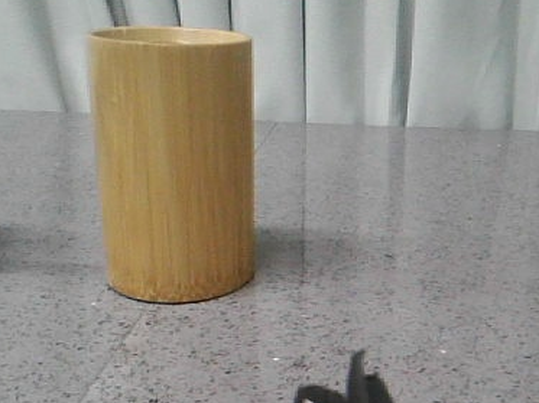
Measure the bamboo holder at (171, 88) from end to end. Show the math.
True size ~ 14.9 cm
Edges: (170, 27), (174, 303)
Size in the image = sqrt((174 - 170)**2 + (303 - 27)**2) = 276 px
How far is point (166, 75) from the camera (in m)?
0.322
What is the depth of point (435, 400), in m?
0.291
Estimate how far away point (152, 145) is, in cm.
33.4
